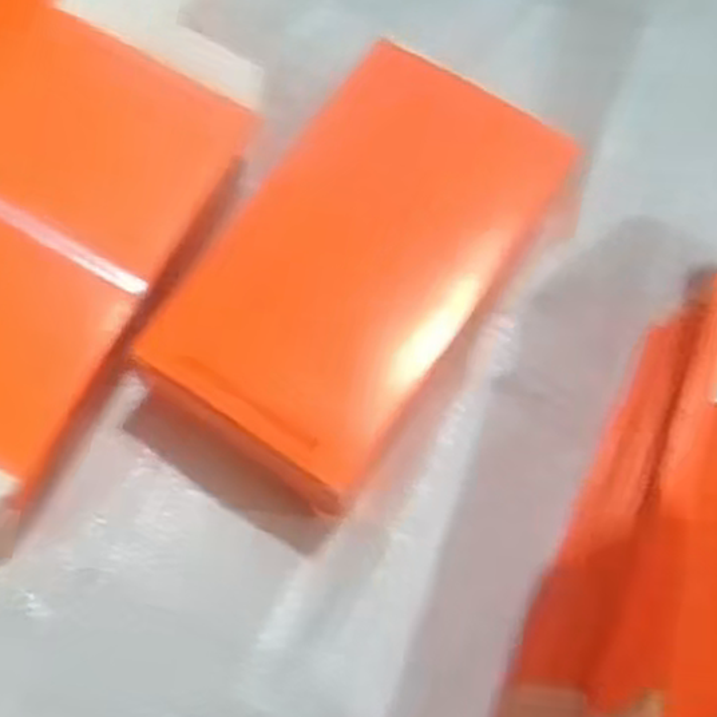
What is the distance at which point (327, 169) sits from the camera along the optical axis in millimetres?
404

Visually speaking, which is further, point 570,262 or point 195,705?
point 570,262

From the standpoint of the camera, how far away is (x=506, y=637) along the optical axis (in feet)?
1.344

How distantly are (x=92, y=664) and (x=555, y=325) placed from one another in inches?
8.97

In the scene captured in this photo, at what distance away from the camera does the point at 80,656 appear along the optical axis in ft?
1.283

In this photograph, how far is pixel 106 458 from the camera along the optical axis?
414 millimetres

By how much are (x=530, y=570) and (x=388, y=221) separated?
147 millimetres

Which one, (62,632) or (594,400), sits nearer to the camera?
(62,632)

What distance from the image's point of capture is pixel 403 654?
39.8 centimetres

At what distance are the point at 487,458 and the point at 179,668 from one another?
0.145 metres

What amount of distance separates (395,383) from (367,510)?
0.050 m

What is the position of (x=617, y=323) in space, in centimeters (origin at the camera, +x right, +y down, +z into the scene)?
(10.8, -1.5, 44.5)

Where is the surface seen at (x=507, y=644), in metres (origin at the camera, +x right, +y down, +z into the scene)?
(0.057, 0.109, 0.409)

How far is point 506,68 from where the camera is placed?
47.4cm

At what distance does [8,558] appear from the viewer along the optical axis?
39.8 centimetres

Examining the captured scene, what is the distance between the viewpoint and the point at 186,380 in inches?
14.53

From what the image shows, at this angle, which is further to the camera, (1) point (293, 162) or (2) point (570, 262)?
(2) point (570, 262)

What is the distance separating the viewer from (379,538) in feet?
1.327

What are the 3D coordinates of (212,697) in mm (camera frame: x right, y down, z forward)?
(-54, 125, 386)

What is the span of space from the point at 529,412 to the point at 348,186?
4.65 inches

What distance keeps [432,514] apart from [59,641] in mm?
151
